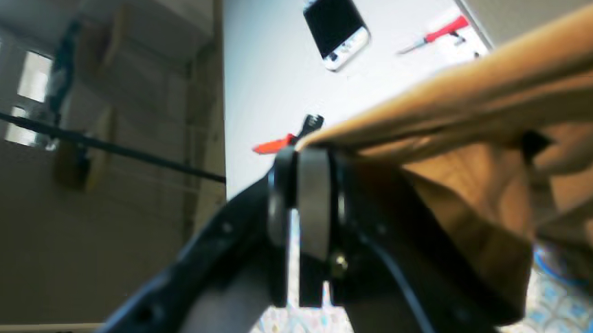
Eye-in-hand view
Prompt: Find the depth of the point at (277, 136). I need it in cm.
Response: 88.1 cm

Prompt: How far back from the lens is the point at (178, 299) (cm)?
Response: 6.4 cm

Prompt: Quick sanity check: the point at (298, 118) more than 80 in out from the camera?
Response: No

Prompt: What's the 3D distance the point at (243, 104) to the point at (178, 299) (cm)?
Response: 101.8 cm

